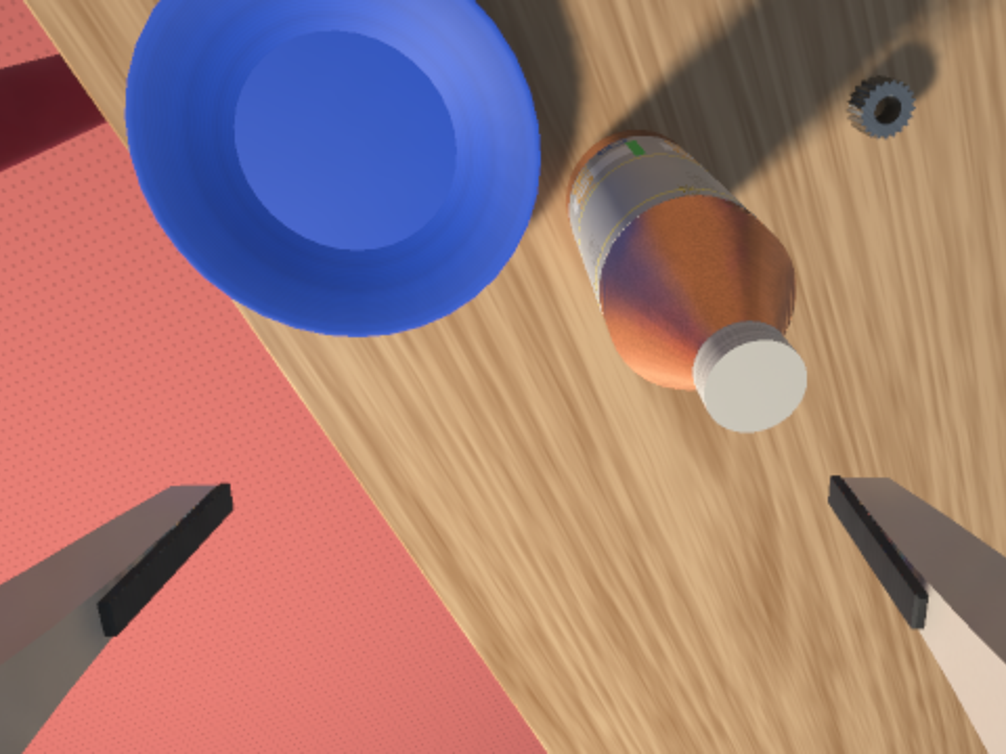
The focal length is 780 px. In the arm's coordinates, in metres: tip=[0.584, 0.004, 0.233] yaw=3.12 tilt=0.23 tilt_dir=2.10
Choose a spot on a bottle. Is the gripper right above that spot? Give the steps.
Bottle: pixel (688, 279)
Spot straight below the gripper: (494, 156)
Error right in the image: about 0.057 m
Error up in the image: about -0.008 m
Image right, in the arm's axes = (cos(yaw), sin(yaw)) = (cos(3.12), sin(3.12)) = (-1.000, 0.022)
Image up, in the arm's axes = (-sin(yaw), cos(yaw)) = (-0.022, -1.000)
Move = error right * image right + error up * image up = 0.057 * (-1.000, 0.022) + (-0.008) * (-0.022, -1.000) = (-0.057, 0.009) m
Target = tip + move = (0.584, 0.004) + (-0.057, 0.009) = (0.527, 0.013) m
Distance to move = sqrt((-0.057)^2 + 0.009^2) = 0.058 m
Lined up (within 0.02 m)? 0.058 >= 0.02, so no
